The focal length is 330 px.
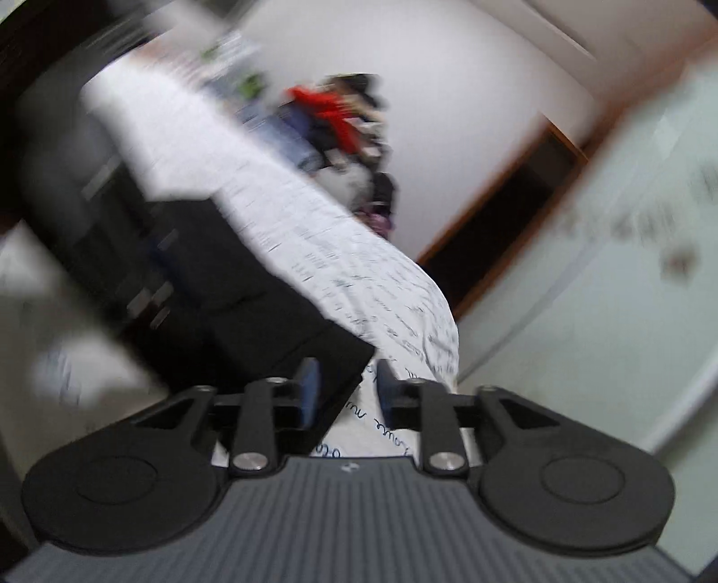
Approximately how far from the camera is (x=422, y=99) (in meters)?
2.526

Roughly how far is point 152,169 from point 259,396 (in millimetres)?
391

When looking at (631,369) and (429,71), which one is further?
(429,71)

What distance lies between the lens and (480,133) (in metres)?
2.483

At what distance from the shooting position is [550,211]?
155.3cm

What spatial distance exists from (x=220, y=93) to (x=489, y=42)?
2457mm

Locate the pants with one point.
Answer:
(251,323)

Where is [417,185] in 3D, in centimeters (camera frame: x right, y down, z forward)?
(53.1, -88.9, 270.7)

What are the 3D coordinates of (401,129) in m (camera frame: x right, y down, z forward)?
(0.404, -1.386, 2.628)

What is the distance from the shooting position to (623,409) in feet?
1.218

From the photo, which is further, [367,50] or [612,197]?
[367,50]

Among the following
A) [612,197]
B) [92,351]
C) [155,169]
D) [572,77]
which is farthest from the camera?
[572,77]

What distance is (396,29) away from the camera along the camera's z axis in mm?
2419

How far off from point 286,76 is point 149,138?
300.4 cm

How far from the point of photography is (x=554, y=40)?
1.904m

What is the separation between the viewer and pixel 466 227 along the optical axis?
9.098ft

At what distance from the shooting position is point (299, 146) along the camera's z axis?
1.486 meters

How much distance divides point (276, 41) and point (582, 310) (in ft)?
11.550
